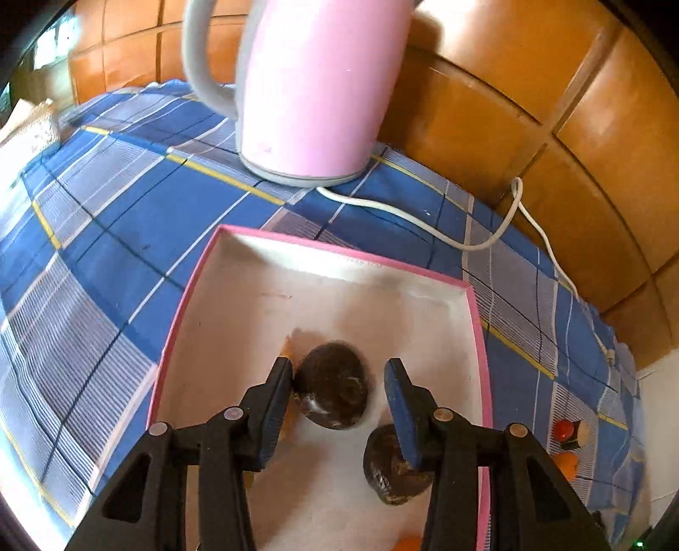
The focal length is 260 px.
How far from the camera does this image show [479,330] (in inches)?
6.33

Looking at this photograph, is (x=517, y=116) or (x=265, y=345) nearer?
(x=265, y=345)

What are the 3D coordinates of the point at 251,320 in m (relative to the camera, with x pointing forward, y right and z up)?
(0.150, -0.052, -0.015)

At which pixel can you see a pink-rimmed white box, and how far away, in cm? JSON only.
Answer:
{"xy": [263, 293], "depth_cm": 16.0}

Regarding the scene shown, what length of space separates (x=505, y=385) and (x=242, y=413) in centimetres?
21.2

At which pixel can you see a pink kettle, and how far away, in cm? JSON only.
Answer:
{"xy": [314, 85], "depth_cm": 14.4}

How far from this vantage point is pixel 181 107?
0.272 m

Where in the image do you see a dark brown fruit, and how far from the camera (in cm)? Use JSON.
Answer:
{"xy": [333, 392], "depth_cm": 11.6}

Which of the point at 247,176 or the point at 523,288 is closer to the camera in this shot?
the point at 247,176

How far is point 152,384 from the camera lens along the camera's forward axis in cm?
11.6

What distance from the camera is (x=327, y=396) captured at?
0.114 meters

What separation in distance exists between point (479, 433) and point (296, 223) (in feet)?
0.609

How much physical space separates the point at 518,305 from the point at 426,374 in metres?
0.165

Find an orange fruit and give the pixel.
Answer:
(410, 543)

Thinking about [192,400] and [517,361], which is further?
[517,361]

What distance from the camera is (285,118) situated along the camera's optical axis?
0.549 feet

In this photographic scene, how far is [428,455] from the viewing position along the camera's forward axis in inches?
2.46

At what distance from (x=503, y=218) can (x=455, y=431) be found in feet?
1.147

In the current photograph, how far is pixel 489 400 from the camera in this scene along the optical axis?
0.443ft

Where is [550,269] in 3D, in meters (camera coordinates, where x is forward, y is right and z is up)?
(0.283, 0.308, 0.037)

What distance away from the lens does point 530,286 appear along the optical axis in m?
0.263
